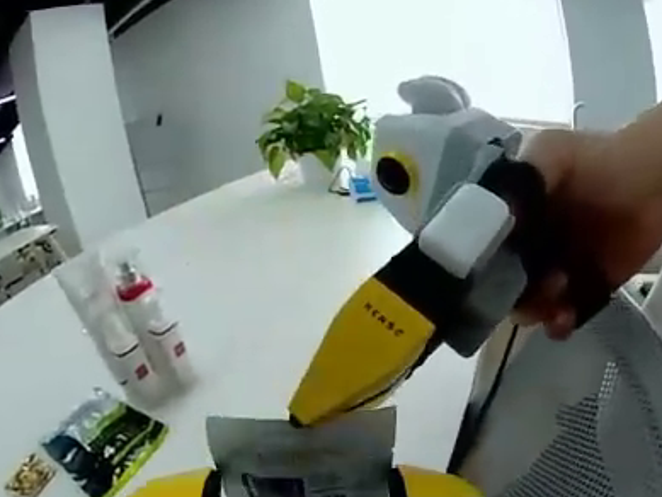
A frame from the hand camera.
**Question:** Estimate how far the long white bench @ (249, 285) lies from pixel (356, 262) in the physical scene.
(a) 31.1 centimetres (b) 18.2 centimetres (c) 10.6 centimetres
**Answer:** (b)

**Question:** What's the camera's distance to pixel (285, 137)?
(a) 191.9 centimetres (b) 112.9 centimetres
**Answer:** (b)

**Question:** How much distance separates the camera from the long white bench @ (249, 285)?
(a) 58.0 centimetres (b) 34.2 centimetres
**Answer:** (a)

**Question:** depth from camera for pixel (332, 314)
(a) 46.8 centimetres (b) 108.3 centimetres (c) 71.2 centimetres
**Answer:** (a)

